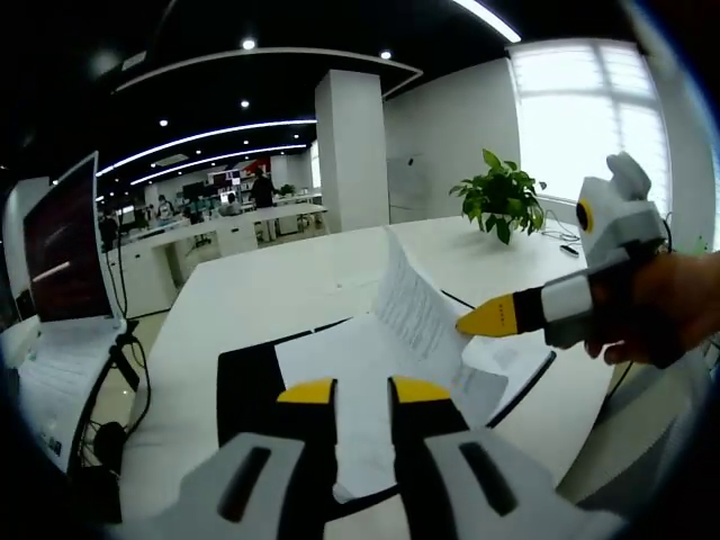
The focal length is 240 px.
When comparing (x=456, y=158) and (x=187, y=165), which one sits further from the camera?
(x=187, y=165)

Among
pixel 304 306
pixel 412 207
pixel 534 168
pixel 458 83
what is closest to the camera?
pixel 304 306

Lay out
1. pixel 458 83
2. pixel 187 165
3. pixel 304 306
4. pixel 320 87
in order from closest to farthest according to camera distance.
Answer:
1. pixel 304 306
2. pixel 458 83
3. pixel 320 87
4. pixel 187 165

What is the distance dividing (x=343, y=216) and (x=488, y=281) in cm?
247.9

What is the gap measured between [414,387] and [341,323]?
0.357 metres

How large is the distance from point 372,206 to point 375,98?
1.516 metres

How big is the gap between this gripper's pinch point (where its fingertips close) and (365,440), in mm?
158

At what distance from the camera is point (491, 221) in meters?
0.784

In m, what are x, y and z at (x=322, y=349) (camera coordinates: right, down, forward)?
(-0.065, 0.128, 0.367)

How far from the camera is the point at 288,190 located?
16.990ft

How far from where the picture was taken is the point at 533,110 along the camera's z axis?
1517 mm

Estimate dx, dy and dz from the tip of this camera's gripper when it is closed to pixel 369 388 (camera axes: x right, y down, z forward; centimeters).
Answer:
(0.6, 9.6, 16.8)

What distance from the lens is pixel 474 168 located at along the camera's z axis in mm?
2399

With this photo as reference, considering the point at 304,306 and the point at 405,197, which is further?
the point at 405,197

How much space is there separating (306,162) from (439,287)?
6.440 m

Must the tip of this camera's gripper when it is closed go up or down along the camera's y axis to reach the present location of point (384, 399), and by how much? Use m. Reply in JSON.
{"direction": "down", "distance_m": 0.102}

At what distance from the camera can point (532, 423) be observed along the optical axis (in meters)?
0.184

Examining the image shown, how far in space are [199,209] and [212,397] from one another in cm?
555.4

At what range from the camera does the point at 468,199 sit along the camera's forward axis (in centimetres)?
89.3

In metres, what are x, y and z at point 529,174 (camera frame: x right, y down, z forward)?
(1.718, -0.981, 1.855)

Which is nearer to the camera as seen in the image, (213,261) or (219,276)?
(219,276)

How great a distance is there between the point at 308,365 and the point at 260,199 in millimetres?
4344

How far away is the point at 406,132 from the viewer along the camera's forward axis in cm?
321.0

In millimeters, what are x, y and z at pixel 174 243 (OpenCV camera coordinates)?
(-2387, -338, 2312)

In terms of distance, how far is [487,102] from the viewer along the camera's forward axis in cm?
194.6

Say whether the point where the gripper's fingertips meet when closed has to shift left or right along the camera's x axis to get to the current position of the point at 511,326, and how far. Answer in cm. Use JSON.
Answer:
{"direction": "right", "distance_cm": 9.0}

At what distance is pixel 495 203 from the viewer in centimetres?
75.7
